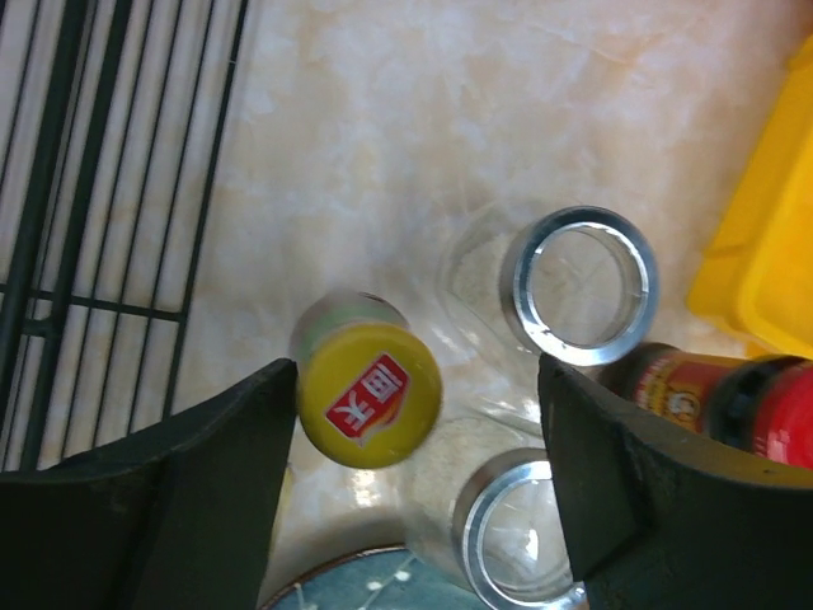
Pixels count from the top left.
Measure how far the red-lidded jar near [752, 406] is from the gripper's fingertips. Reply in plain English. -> The gap is 15.0 centimetres.
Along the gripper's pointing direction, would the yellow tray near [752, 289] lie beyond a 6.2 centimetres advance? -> yes
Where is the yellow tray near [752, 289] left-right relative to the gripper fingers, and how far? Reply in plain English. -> About 18.6 centimetres to the right, I think.
